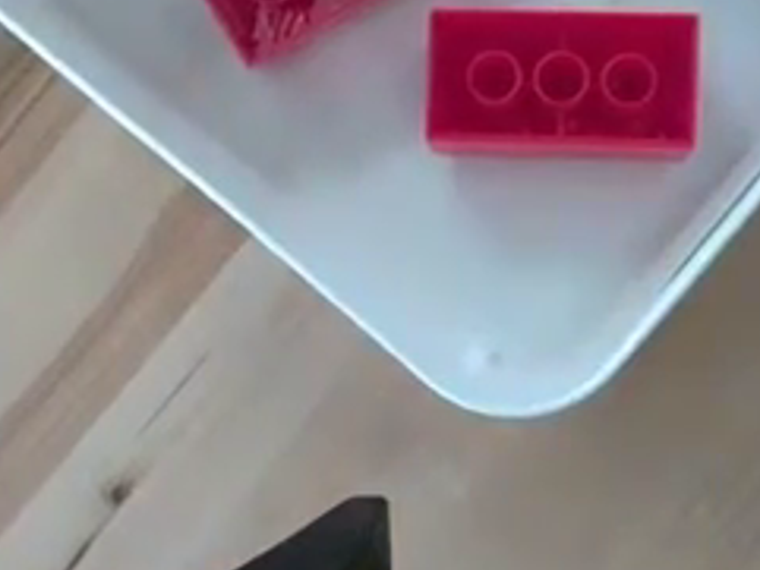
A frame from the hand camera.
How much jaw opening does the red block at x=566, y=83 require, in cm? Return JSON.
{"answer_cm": 3.3}
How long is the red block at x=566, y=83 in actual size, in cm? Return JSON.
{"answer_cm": 6.4}
